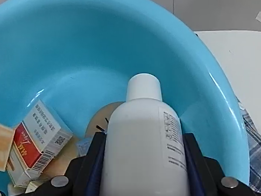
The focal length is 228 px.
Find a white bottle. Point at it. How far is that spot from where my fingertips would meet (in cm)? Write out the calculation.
Where the fingertips would meet: pixel (143, 143), depth ~ 12.9 cm
White bottle: pixel (147, 151), depth ~ 9.2 cm
Ahead = object depth - fingertip depth = 9.2 - 12.9 = -3.7 cm
Right of the fingertips ~ 0.1 cm
Down from the fingertips ~ -0.7 cm
Straight-line distance = sqrt(ahead**2 + right**2 + down**2) = sqrt((-3.7)**2 + 0.1**2 + (-0.7)**2) = 3.8 cm
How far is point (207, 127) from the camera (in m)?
0.15
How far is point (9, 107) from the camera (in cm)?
24.4
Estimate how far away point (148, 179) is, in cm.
8.2
